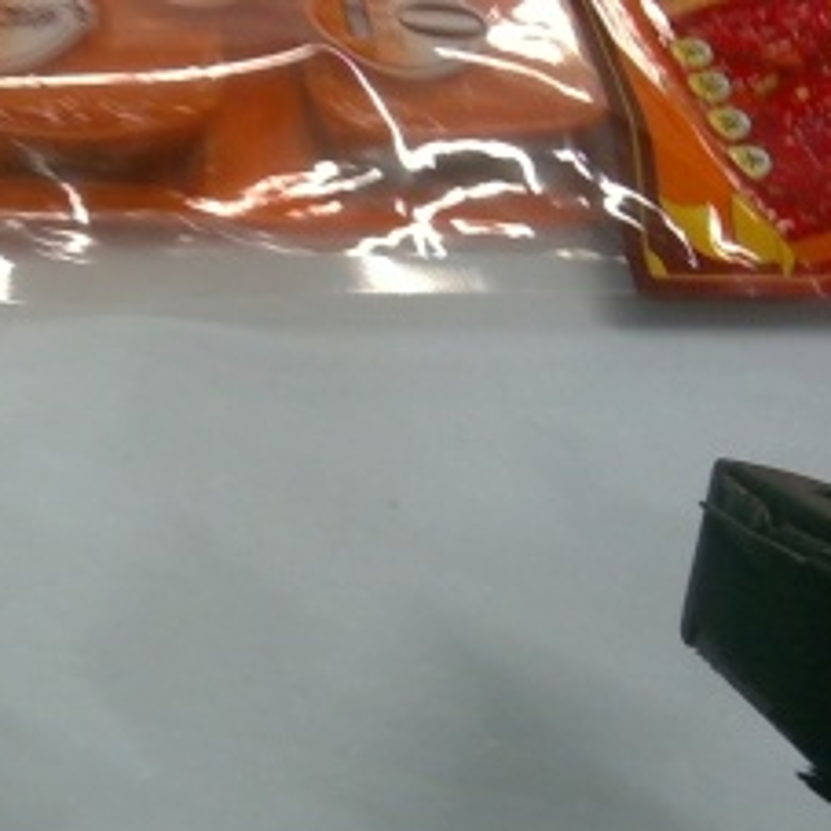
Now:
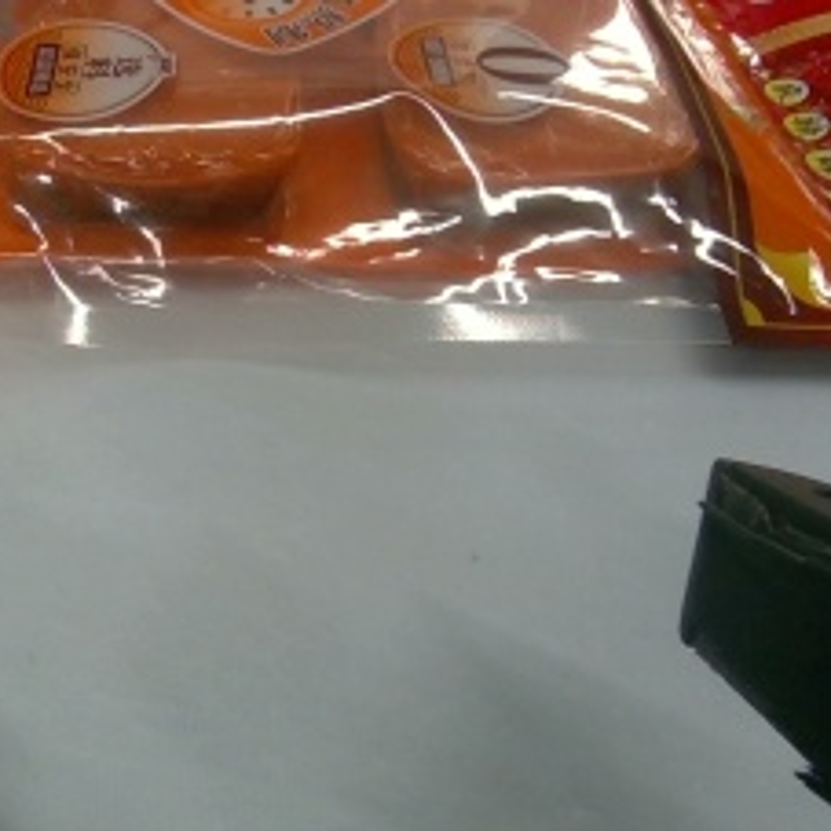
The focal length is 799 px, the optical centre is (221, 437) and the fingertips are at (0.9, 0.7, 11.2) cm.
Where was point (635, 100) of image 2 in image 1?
[549, 58]
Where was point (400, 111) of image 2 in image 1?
[320, 65]
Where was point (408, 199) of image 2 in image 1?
[328, 153]
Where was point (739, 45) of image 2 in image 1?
[648, 6]
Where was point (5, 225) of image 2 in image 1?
out of view
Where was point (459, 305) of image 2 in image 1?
[378, 258]
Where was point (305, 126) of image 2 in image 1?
[225, 79]
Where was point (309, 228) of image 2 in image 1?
[230, 182]
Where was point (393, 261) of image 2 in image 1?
[313, 215]
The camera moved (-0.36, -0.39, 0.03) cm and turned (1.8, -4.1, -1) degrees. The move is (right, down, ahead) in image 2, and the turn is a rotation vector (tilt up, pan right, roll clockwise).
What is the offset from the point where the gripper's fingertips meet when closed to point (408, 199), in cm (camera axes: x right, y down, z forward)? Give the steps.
Same point in image 1: (328, 153)
Lens distortion: small
Corrected for the turn = (328, 153) rotated by (-1.8, 4.1, 1) degrees = (390, 180)
Disparity in y = 180 - 199 = -19 px
Pixels from centre = 180 - 437 = -257 px
Depth = (focal length * move down - pixels from centre * move ahead) / disparity = (799 * (-0.39) - (-257) * 0.03) / (-19) = (-311.61 - (-7.71)) / (-19) = -303.9 / (-19) = 16.0 cm
Right of the camera = (x - centre x) * depth / focal length = (408 - 221) * 16.0 / 799 = 3.7 cm
Down from the camera = (y - centre y) * depth / focal length = (199 - 437) * 16.0 / 799 = -4.8 cm
Offset = (right, down, depth) - fingertips = (3.7, -4.8, 16.0) - (0.9, 0.7, 11.2) = (2.8, -5.5, 4.8) cm
Between the fingers? no
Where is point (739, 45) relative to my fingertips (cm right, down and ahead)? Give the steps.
Same point in image 1: (648, 6)
Lens distortion: small
Corrected for the turn = (648, 6) rotated by (-1.8, 4.1, 1) degrees = (724, 29)
Disparity in y = 29 - 45 = -16 px
Pixels from centre = 29 - 437 = -408 px
Depth = (focal length * move down - pixels from centre * move ahead) / disparity = (799 * (-0.39) - (-408) * 0.03) / (-16) = (-311.61 - (-12.24)) / (-16) = -299.37 / (-16) = 18.7 cm
Right of the camera: about 12.2 cm
Down from the camera: about -9.3 cm
Offset = (right, down, depth) - fingertips = (12.2, -9.3, 18.7) - (0.9, 0.7, 11.2) = (11.3, -10.0, 7.5) cm
Between the fingers? no
